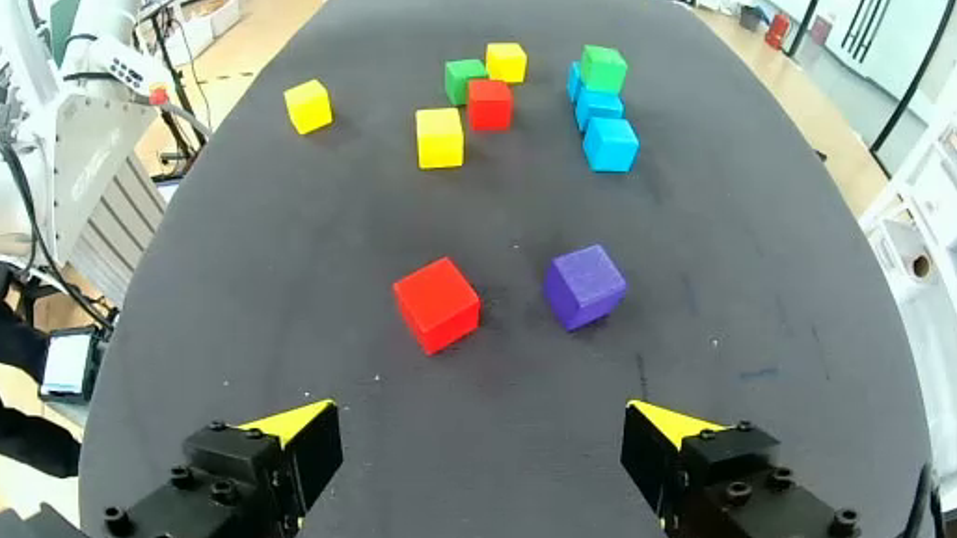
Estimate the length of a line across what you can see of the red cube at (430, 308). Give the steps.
Actual size ≈ 3.4 cm
Endpoints: (406, 323), (470, 285)
Apparent size = √((470 - 406)² + (323 - 285)²) = 74 px
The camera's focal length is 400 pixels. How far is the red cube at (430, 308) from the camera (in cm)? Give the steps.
Depth = focal length × actual size / apparent size = 400 × 3.4 / 74 = 18.4 cm
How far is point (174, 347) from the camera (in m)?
0.177
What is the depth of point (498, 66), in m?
0.326
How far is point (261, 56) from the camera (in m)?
1.874
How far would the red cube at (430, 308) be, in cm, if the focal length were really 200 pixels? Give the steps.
Depth = focal length × actual size / apparent size = 200 × 3.4 / 74 = 9.2 cm
